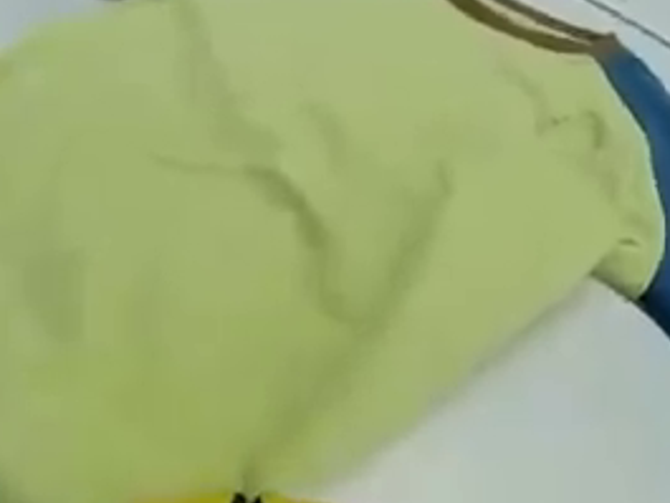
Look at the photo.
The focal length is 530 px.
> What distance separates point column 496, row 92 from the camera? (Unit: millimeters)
Roughly 253 millimeters
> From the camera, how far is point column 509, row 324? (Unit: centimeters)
Roughly 16.0 centimeters
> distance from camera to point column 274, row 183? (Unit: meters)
Roughly 0.192 meters
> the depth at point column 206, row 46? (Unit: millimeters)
Roughly 255 millimeters
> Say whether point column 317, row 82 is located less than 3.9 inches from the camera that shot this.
No
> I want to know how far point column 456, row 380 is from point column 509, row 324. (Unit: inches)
Roughly 1.0 inches
